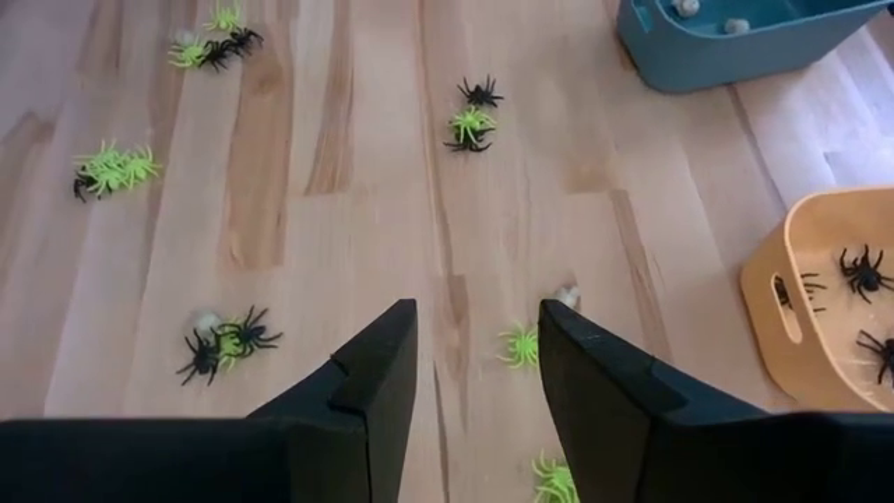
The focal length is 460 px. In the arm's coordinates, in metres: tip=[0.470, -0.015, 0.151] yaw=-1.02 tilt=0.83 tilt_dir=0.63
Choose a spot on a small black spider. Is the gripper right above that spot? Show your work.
Small black spider: at (883, 350)
Going straight down, the gripper lands at: (487, 406)
Gap right in the picture ≈ 0.210 m
Gap up in the picture ≈ 0.027 m
Picture right, in the arm's axes = (cos(yaw), sin(yaw)) = (cos(-1.02), sin(-1.02)) = (0.523, -0.852)
Picture up, in the arm's axes = (-sin(yaw), cos(yaw)) = (0.852, 0.523)
Move = gap right * picture right + gap up * picture up = 0.210 * (0.523, -0.852) + 0.027 * (0.852, 0.523) = (0.133, -0.165) m
Target = tip + move = (0.470, -0.015) + (0.133, -0.165) = (0.603, -0.180) m
Length of the move = sqrt(0.133^2 + (-0.165)^2) = 0.212 m
Lined up (within 0.02 m)? 0.212 >= 0.02, so no
